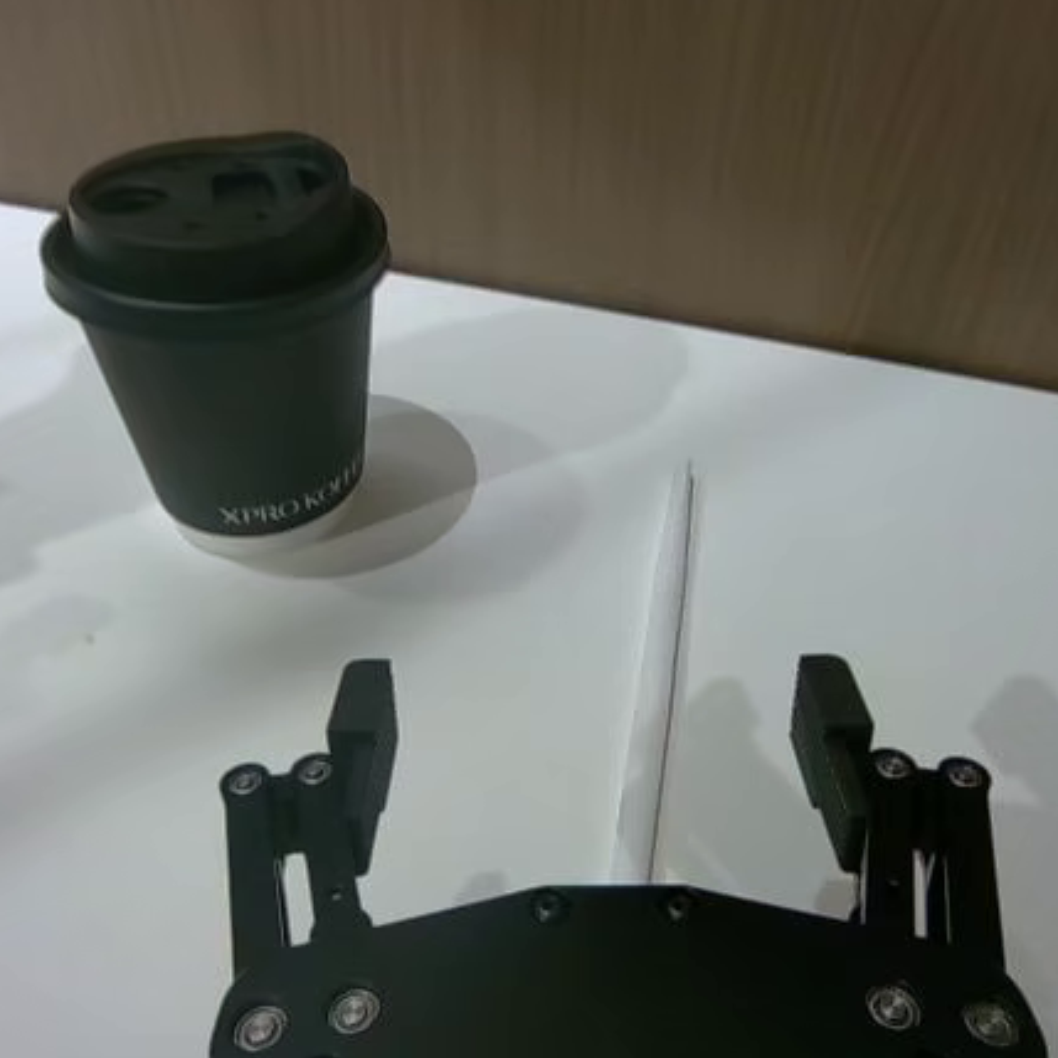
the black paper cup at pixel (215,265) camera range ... 9 in.
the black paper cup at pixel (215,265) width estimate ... 3 in.
